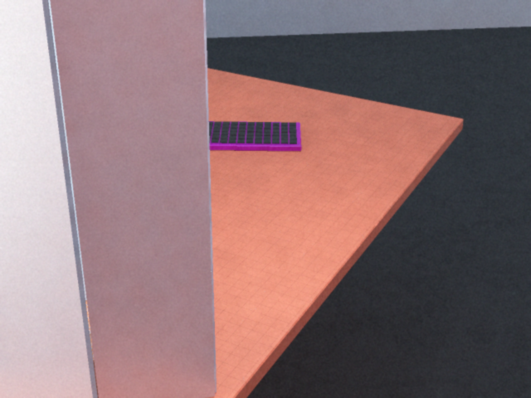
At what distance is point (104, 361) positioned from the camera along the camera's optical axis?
1020 millimetres

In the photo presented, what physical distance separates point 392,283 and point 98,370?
1.547 metres

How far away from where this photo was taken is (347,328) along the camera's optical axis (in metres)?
2.260

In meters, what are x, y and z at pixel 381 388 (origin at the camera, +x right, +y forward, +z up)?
(0.293, 2.049, -0.480)

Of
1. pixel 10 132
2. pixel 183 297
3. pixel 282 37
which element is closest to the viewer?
pixel 10 132

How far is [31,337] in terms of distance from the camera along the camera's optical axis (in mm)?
1005

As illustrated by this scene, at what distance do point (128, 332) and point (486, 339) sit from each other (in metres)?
1.459

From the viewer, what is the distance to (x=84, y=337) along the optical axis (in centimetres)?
98.9

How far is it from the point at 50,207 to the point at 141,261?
128 mm

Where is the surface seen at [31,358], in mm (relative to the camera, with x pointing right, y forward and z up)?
(-295, 1022, -201)

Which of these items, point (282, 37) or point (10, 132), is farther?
point (282, 37)

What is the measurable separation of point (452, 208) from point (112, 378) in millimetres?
2023

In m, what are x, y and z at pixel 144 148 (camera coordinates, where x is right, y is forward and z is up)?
(-0.133, 0.894, 0.056)

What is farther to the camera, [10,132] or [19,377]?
[19,377]

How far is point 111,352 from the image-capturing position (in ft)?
3.333

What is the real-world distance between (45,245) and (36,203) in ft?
0.182

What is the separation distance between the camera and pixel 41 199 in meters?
0.901

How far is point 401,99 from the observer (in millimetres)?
3753

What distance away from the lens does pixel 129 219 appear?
36.68 inches

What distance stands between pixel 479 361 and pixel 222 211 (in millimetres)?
977

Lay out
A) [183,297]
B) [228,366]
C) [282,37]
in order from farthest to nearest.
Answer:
[282,37] > [228,366] > [183,297]

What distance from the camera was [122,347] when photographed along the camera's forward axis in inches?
40.01

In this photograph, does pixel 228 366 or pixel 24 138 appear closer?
pixel 24 138
